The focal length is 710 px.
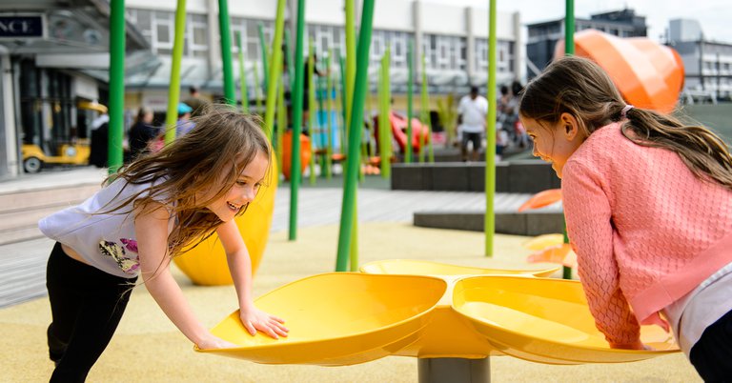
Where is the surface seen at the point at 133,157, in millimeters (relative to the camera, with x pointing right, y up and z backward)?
(-596, 87, -1821)

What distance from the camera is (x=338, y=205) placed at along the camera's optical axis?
8.52 meters

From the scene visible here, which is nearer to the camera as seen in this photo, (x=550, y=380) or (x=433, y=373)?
(x=433, y=373)

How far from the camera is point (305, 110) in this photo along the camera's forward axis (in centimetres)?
1345

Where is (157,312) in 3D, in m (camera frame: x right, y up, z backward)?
(-0.90, -0.52, -3.06)

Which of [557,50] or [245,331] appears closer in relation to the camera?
[245,331]

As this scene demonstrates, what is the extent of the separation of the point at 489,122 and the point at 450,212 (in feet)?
6.62

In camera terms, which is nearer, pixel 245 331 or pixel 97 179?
pixel 245 331

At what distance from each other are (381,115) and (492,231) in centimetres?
777

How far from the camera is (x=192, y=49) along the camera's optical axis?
98.4 feet

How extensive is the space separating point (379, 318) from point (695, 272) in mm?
676

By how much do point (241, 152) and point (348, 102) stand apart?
84.6 inches

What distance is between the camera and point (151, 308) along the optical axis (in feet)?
10.4

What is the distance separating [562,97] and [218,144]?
0.69 meters

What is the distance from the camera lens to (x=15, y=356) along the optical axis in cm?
236

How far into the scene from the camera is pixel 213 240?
3559 mm

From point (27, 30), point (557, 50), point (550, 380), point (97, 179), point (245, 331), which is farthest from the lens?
point (27, 30)

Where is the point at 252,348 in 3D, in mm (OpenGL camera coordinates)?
(-202, -278, -1260)

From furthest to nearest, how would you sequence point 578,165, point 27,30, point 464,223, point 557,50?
1. point 27,30
2. point 464,223
3. point 557,50
4. point 578,165

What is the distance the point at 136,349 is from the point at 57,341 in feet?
2.26

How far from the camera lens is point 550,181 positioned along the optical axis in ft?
28.0

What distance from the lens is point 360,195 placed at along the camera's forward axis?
1016cm

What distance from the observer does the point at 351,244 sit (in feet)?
11.2
